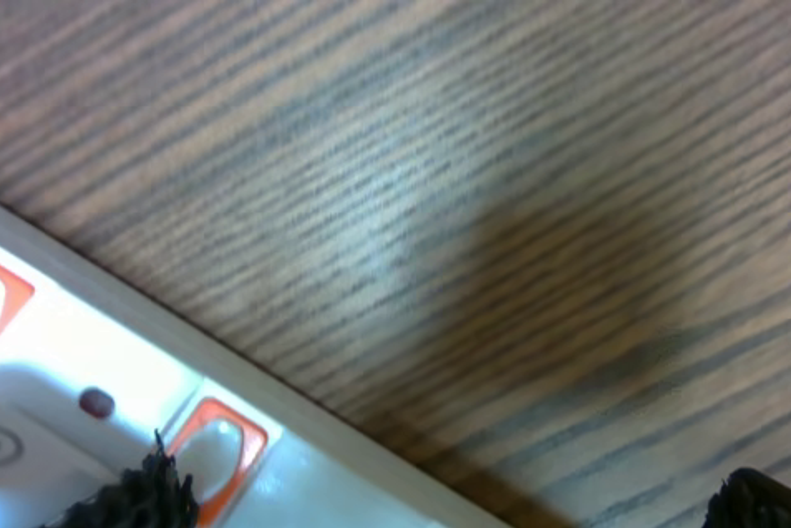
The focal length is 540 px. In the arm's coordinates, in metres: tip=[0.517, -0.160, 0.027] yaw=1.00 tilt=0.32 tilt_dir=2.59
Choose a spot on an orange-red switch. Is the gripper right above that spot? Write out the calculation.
Orange-red switch: pixel (214, 457)
Where the gripper would land: (465, 434)
Offset right in the picture: about -0.048 m
Offset up in the picture: about 0.003 m
Picture right, in the arm's axes = (cos(yaw), sin(yaw)) = (cos(1.00), sin(1.00)) = (0.540, 0.841)
Picture up, in the arm's axes = (-sin(yaw), cos(yaw)) = (-0.841, 0.540)
Move = offset right * picture right + offset up * picture up = -0.048 * (0.540, 0.841) + 0.003 * (-0.841, 0.540) = (-0.028, -0.039) m
Target = tip + move = (0.517, -0.160) + (-0.028, -0.039) = (0.489, -0.199) m
Length of the move = sqrt((-0.028)^2 + (-0.039)^2) = 0.048 m
Lined up (within 0.02 m)? 0.048 >= 0.02, so no
